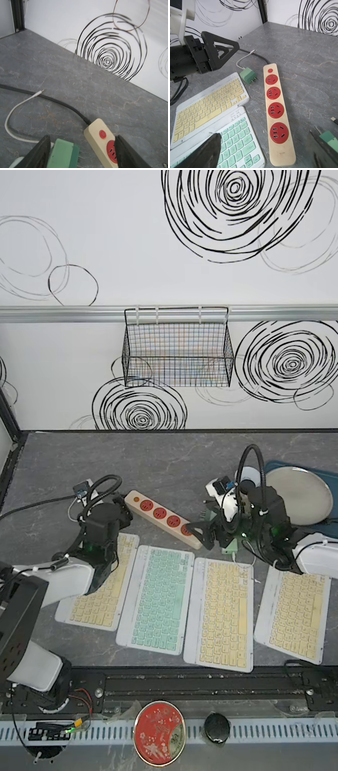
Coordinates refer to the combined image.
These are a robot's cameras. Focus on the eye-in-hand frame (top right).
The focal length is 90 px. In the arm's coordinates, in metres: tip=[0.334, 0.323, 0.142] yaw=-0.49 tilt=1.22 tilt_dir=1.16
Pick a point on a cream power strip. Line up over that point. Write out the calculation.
Cream power strip: pixel (275, 110)
Going straight down, the gripper lands at: (275, 154)
Offset right in the picture ≈ 0.006 m
Offset up in the picture ≈ 0.076 m
Picture right, in the arm's axes = (cos(yaw), sin(yaw)) = (cos(-0.49), sin(-0.49)) = (0.882, -0.471)
Picture up, in the arm's axes = (-sin(yaw), cos(yaw)) = (0.471, 0.882)
Move = offset right · picture right + offset up · picture up = 0.006 · (0.882, -0.471) + 0.076 · (0.471, 0.882) = (0.041, 0.064) m
Target = tip + move = (0.334, 0.323) + (0.041, 0.064) = (0.375, 0.387) m
Length of the move = √(0.041² + 0.064²) = 0.076 m
Lined up before the move (within 0.02 m)? 0.076 ≥ 0.02, so no
